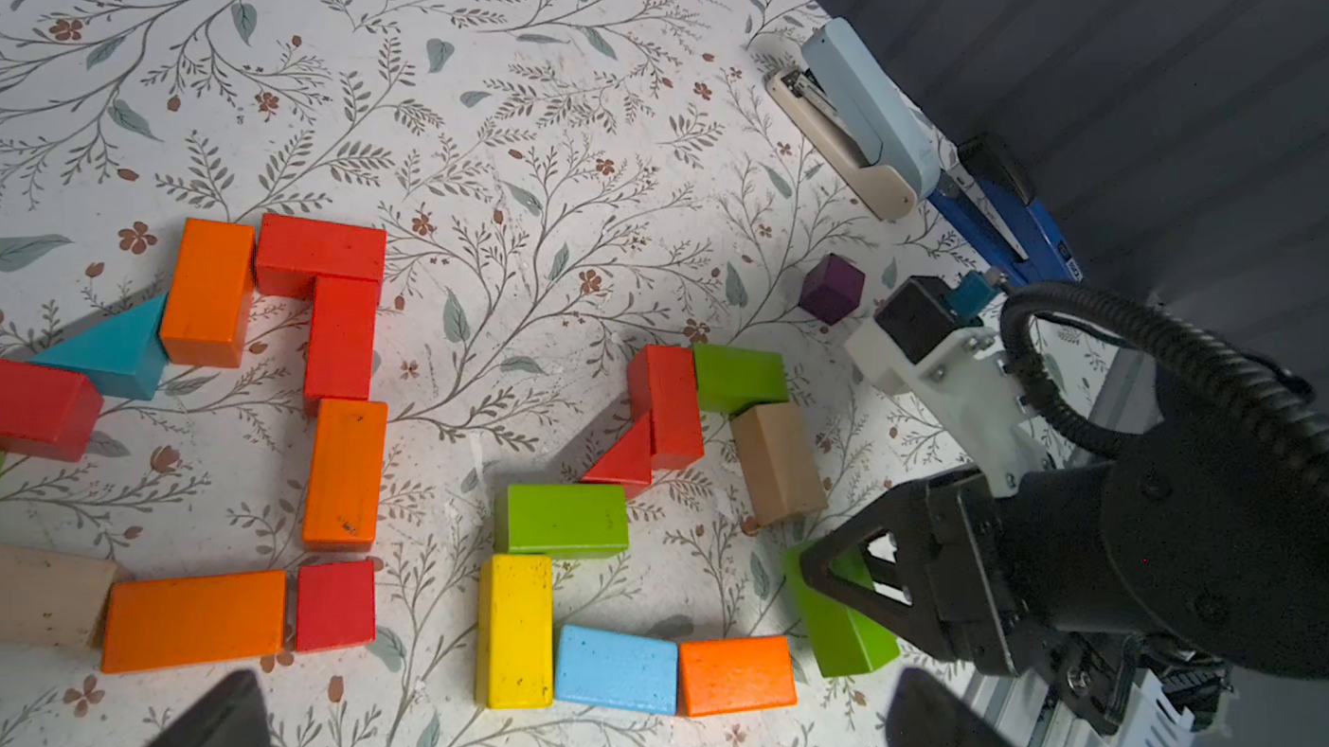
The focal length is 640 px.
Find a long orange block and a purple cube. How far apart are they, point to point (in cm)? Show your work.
Long orange block: pixel (211, 286), depth ≈ 29.3 cm
Purple cube: pixel (836, 282), depth ≈ 42.8 cm
Offset across the image ≈ 34.3 cm
Depth offset = 42.8 - 29.3 = 13.5 cm
Distance = √(offset across the image² + depth offset²) = √(34.3² + 13.5²) = 36.9 cm
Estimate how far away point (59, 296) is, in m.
0.297
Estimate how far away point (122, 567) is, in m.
0.244
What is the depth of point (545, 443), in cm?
34.6
